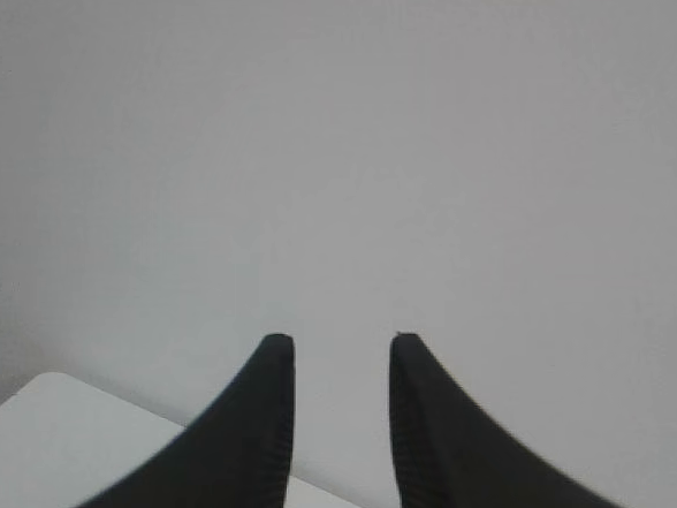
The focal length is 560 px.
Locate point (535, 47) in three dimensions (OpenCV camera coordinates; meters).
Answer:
(0.172, -0.180, 0.490)

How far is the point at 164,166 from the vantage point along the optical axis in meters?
0.598

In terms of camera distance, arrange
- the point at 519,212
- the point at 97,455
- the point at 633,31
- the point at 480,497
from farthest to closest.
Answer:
1. the point at 97,455
2. the point at 519,212
3. the point at 633,31
4. the point at 480,497

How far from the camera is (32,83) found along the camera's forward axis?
573 mm

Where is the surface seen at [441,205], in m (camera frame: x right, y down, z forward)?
(0.103, -0.049, 0.566)

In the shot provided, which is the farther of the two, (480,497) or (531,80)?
(531,80)

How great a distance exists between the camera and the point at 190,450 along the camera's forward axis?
0.255 ft

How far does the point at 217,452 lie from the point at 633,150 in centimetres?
54.2

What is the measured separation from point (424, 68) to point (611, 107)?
17.0 centimetres

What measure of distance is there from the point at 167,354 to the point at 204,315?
0.267 ft

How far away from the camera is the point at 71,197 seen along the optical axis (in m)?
0.624

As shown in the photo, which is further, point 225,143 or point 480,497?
point 225,143

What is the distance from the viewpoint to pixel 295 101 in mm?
544

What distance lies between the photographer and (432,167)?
55.1 centimetres

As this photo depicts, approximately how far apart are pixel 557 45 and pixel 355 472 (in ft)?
1.843

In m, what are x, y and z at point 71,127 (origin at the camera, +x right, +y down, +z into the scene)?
(-0.279, -0.133, 0.589)

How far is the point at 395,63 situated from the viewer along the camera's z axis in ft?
1.683

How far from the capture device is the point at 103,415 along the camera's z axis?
0.719 metres

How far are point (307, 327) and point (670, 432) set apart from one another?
42.6 cm

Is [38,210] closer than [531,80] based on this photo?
No

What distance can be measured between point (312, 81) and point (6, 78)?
0.318 meters

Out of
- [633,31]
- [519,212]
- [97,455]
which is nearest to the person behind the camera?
[633,31]

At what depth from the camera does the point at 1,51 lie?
0.561m
